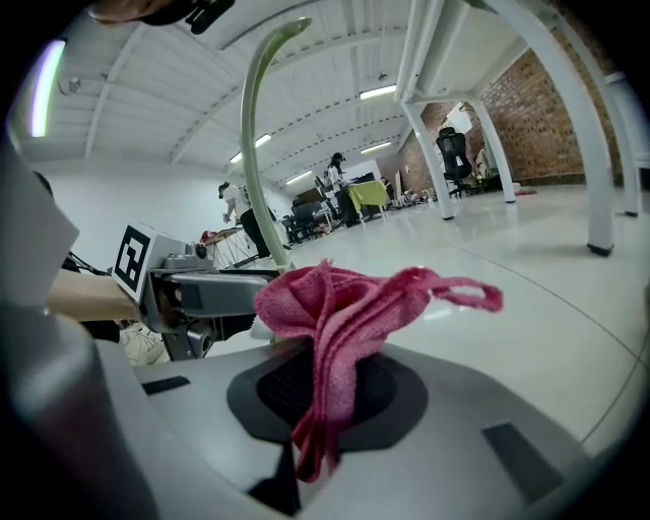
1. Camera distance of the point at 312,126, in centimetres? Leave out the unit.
325.8
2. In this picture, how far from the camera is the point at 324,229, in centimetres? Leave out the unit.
585.1
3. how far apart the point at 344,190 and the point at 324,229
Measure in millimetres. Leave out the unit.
3054
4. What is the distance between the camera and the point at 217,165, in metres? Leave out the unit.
3.231
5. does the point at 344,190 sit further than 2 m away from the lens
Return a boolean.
True
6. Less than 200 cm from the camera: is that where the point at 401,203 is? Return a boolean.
False
